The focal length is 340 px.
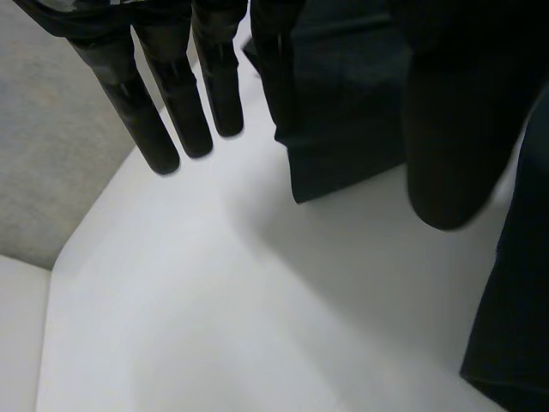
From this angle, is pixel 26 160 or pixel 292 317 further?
pixel 26 160

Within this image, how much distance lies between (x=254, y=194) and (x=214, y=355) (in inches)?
4.57

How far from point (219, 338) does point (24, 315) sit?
39.0 cm

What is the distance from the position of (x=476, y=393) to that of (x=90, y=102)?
584 mm

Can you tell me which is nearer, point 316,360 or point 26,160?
point 316,360

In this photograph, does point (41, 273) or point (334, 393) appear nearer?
point (334, 393)

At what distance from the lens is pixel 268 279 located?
0.204 metres

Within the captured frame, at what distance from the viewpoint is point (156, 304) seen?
275 millimetres

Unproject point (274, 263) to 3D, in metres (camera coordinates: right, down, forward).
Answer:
(-0.001, 0.034, 0.207)

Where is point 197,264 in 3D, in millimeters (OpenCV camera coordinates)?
(-60, 43, 262)

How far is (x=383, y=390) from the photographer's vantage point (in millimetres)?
133

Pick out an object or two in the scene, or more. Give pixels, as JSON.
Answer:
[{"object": "shorts", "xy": [343, 129]}]

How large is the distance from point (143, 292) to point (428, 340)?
0.246m

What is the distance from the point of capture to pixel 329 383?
0.489 feet

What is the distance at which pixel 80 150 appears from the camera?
0.538 m

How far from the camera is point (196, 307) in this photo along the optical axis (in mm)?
237

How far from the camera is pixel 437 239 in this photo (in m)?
0.150

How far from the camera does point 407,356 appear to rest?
134 millimetres
